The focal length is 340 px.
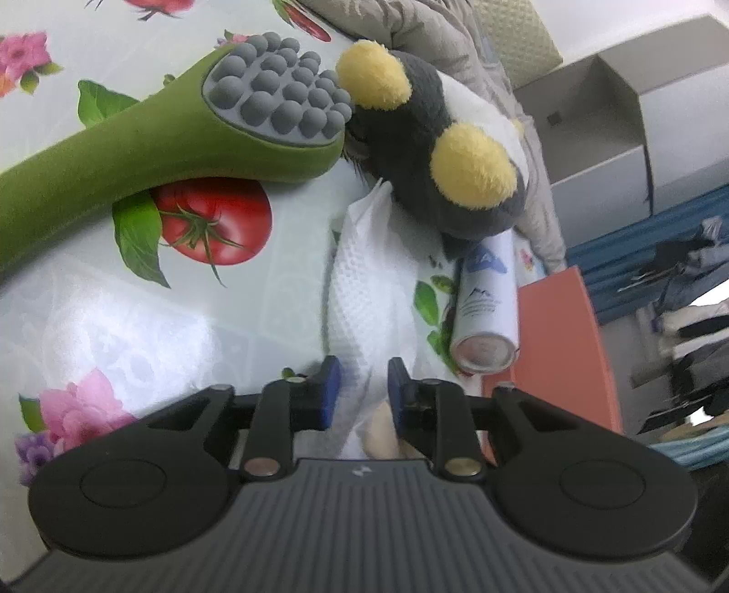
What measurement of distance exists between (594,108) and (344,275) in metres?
2.394

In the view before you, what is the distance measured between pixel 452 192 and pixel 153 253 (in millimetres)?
170

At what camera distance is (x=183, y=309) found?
0.125m

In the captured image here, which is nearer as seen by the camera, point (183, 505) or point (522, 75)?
point (183, 505)

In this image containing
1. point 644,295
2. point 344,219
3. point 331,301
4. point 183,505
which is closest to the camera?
point 183,505

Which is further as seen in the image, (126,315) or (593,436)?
(126,315)

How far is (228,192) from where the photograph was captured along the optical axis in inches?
6.30

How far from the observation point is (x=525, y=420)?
7.5 cm

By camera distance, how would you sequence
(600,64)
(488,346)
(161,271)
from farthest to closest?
(600,64), (488,346), (161,271)

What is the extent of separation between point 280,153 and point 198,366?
0.342 feet

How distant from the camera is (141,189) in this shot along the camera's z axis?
0.115 metres

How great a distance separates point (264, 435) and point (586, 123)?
2398mm

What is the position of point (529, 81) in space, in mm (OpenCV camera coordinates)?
(985, -1200, 1567)

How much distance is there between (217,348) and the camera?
0.432 feet

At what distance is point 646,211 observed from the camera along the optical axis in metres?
1.765

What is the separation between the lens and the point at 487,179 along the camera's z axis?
19.0 cm

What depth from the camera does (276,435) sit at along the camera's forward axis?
0.071 meters

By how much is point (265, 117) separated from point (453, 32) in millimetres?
407

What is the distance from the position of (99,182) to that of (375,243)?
0.530ft

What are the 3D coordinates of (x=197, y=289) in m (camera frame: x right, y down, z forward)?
(-0.070, 0.002, 0.133)

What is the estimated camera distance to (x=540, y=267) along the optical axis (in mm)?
776

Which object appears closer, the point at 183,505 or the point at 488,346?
the point at 183,505

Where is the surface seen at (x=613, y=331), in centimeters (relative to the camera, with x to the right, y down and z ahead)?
(182.8, 33.4, 197.8)
